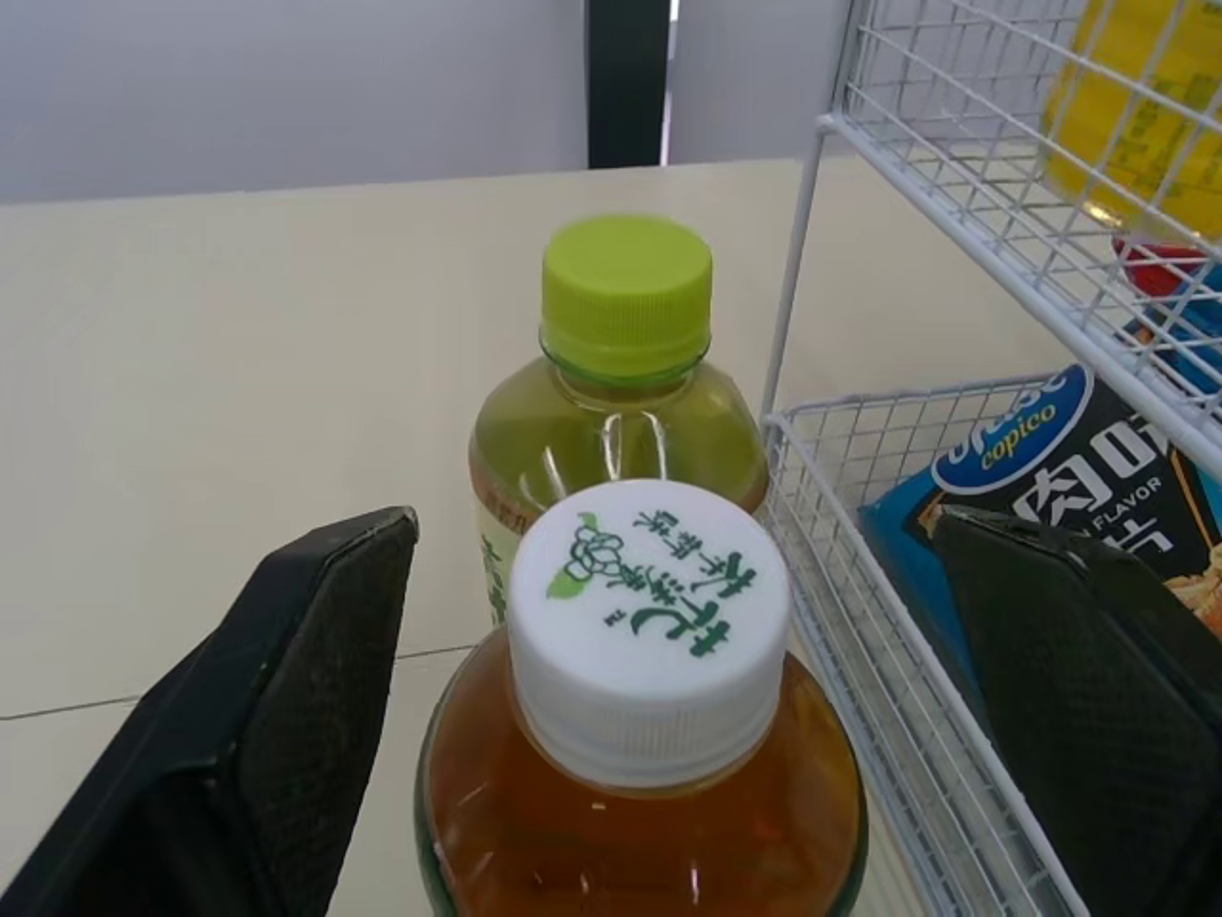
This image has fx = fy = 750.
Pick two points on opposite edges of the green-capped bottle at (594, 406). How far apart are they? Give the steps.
Actual size ≈ 5.2 cm
Opposite edges: (469, 440), (722, 373)
Size in the image = sqrt((722 - 469)^2 + (440 - 373)^2) = 262 px
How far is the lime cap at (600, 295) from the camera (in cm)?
12.5
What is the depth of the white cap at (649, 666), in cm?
7.6
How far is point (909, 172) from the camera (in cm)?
16.8
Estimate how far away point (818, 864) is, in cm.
8.4
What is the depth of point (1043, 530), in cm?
8.3
